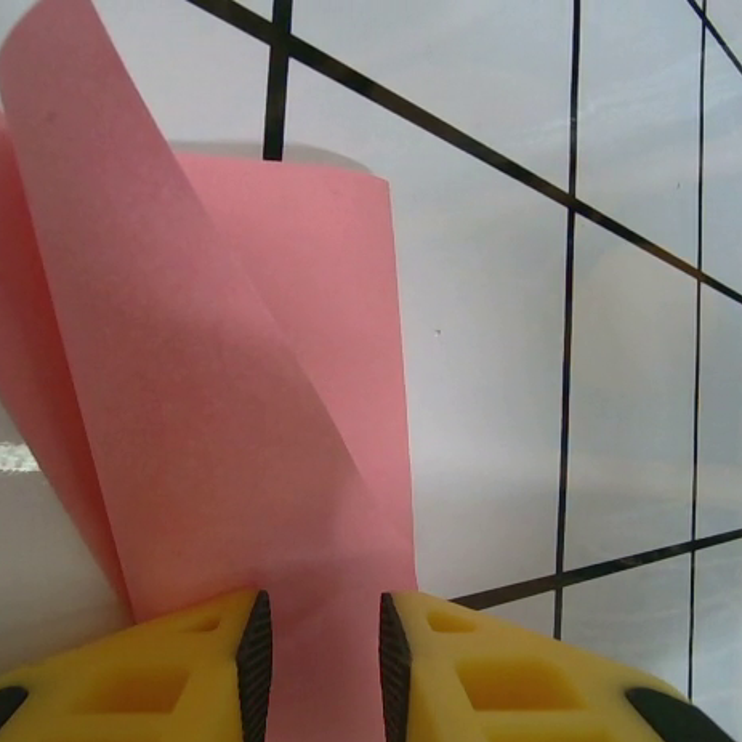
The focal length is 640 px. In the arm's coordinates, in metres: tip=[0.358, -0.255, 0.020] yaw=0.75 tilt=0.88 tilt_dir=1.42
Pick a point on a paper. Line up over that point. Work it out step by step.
Paper: pixel (199, 367)
Where the gripper would land: (286, 605)
Gap right in the image ≈ -0.018 m
Gap up in the image ≈ 0.037 m
Image right, in the arm's axes = (cos(yaw), sin(yaw)) = (cos(0.75), sin(0.75)) = (0.732, 0.682)
Image up, in the arm's axes = (-sin(yaw), cos(yaw)) = (-0.682, 0.732)
Move = gap right × image right + gap up × image up = -0.018 × (0.732, 0.682) + 0.037 × (-0.682, 0.732) = (-0.038, 0.015) m
New position = tip + move = (0.358, -0.255) + (-0.038, 0.015) = (0.320, -0.240) m
Length of the move = √((-0.038)² + 0.015²) = 0.041 m
Lined up before moving (within 0.02 m)? 0.041 ≥ 0.02, so no
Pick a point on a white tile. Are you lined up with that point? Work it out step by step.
White tile: pixel (487, 64)
Where the gripper would land: (286, 605)
Gap right in the image ≈ 0.059 m
Gap up in the image ≈ 0.109 m
Image right, in the arm's axes = (cos(yaw), sin(yaw)) = (cos(0.75), sin(0.75)) = (0.732, 0.682)
Image up, in the arm's axes = (-sin(yaw), cos(yaw)) = (-0.682, 0.732)
Move = gap right × image right + gap up × image up = 0.059 × (0.732, 0.682) + 0.109 × (-0.682, 0.732) = (-0.031, 0.120) m
New position = tip + move = (0.358, -0.255) + (-0.031, 0.120) = (0.327, -0.135) m
Length of the move = √((-0.031)² + 0.120²) = 0.124 m
Lined up (within 0.02 m)? 0.124 ≥ 0.02, so no
